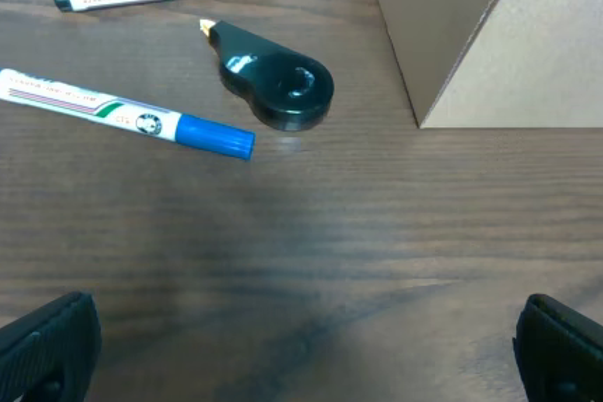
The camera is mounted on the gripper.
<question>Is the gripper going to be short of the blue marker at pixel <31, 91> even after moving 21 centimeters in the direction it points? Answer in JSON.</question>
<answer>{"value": false}</answer>
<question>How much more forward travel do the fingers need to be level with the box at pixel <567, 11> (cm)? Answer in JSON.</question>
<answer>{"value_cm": 13.4}</answer>
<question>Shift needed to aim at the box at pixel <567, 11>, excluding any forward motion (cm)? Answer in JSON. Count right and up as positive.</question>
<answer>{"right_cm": 11.5, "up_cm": 4.3}</answer>
